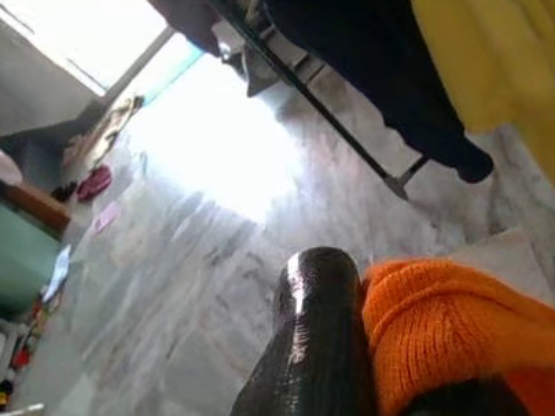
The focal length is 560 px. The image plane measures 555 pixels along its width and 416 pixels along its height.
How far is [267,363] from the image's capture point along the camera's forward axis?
2.66 inches

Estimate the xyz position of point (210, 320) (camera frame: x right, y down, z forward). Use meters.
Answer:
(-0.167, 0.285, 1.412)

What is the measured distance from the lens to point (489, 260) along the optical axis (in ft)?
3.18

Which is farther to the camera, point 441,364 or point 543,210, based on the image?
point 543,210

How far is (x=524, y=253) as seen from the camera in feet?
3.05

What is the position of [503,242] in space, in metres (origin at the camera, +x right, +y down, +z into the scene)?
(0.404, 0.061, 0.970)

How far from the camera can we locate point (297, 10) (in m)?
0.51

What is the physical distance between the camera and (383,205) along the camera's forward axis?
4.047ft

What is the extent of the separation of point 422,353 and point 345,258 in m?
0.02

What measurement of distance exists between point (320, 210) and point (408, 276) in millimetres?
1301

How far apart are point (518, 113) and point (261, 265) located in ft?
3.02

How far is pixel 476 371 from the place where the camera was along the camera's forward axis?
5.8cm

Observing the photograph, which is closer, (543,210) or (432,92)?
(432,92)

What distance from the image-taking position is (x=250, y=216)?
61.31 inches

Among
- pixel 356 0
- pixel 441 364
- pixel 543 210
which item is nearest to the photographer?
pixel 441 364

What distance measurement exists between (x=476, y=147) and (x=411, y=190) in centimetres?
56.3

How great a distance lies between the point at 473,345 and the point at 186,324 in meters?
1.47

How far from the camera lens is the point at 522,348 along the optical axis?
62mm

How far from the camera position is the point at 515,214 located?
0.98 m

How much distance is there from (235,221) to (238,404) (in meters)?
1.53

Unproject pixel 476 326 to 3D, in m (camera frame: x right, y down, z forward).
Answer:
(0.022, 0.013, 0.060)

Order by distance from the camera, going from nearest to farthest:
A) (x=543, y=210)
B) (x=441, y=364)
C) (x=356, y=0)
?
(x=441, y=364), (x=356, y=0), (x=543, y=210)
